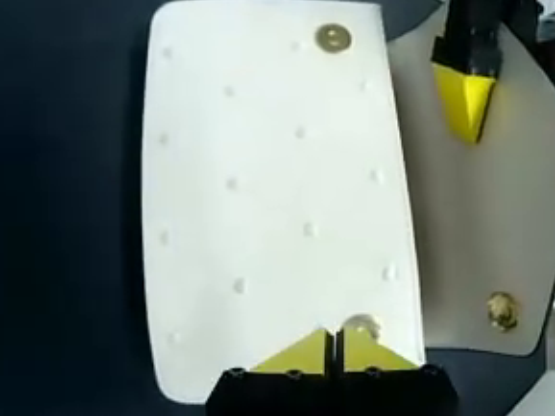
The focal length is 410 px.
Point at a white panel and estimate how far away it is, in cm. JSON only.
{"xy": [262, 198], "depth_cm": 18.9}
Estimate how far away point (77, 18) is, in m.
0.195
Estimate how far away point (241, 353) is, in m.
0.169
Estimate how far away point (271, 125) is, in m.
0.198
